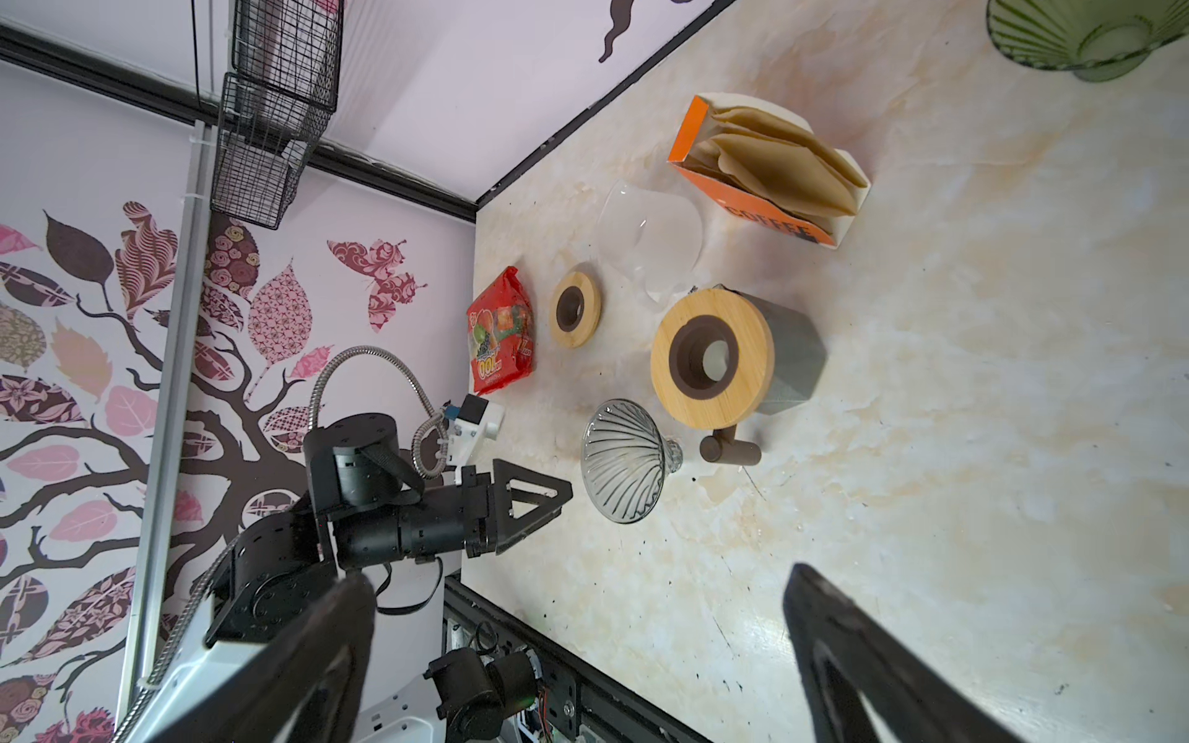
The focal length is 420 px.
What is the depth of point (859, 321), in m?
0.33
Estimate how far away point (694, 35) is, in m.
0.49
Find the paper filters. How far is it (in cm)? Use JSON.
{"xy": [771, 161], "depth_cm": 33.9}
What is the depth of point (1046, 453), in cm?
25.1
